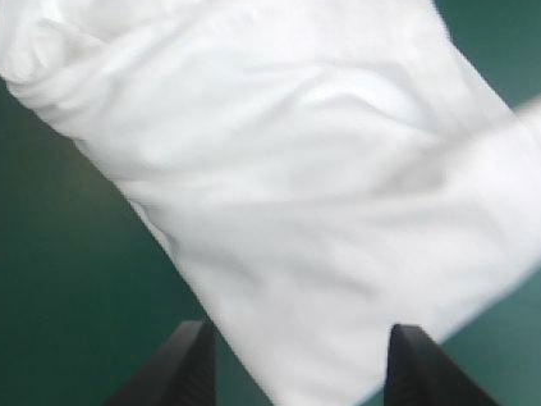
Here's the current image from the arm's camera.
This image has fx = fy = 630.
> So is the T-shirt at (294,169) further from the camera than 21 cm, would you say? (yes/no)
yes
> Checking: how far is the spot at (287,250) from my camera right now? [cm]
approx. 27.5 cm
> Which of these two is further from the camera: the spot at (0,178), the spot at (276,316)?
the spot at (0,178)
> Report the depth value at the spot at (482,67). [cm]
approx. 28.4 cm
